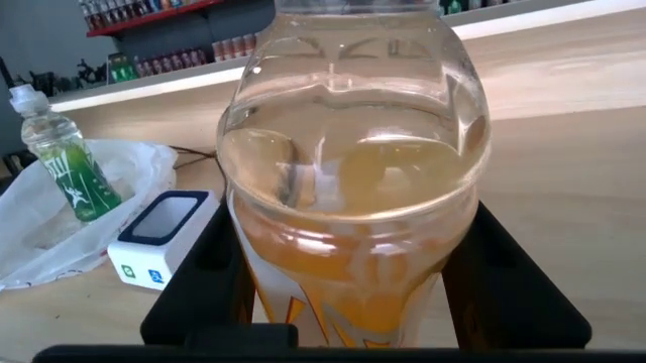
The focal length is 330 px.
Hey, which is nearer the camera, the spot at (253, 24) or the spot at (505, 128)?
spot at (505, 128)
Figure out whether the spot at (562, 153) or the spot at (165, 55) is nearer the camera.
spot at (562, 153)
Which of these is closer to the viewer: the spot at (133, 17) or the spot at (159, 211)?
spot at (159, 211)
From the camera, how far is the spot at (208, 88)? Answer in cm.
70.8
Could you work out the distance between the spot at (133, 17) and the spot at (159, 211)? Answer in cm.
214.6
